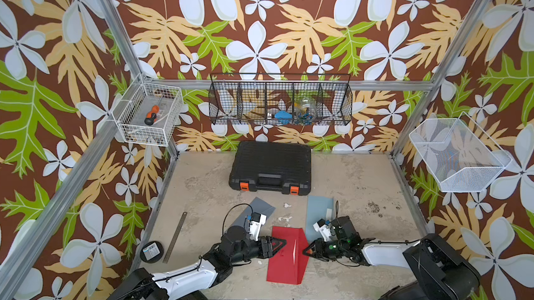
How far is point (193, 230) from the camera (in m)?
0.958
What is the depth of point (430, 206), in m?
1.000
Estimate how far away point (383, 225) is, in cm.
97.2
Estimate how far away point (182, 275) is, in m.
0.525
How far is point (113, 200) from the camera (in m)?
0.792
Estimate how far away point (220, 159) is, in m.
1.208
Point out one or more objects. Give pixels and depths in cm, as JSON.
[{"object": "grey envelope", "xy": [258, 206], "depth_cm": 103.2}, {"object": "clear jar in basket", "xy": [306, 113], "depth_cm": 98.3}, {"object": "blue object in basket", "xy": [283, 116], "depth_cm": 96.5}, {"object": "black round tape measure", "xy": [151, 251], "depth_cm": 87.5}, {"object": "white wire basket", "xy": [148, 113], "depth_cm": 81.9}, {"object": "black tool case", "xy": [259, 166], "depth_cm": 110.1}]
